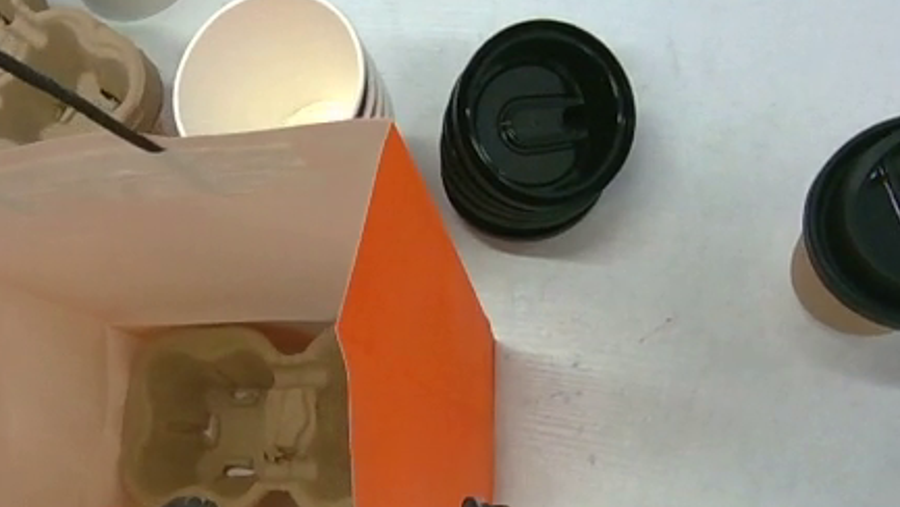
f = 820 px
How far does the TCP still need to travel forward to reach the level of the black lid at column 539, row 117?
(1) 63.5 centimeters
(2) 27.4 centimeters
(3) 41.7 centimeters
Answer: 2
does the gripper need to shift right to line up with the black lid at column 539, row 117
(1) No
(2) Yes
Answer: 2
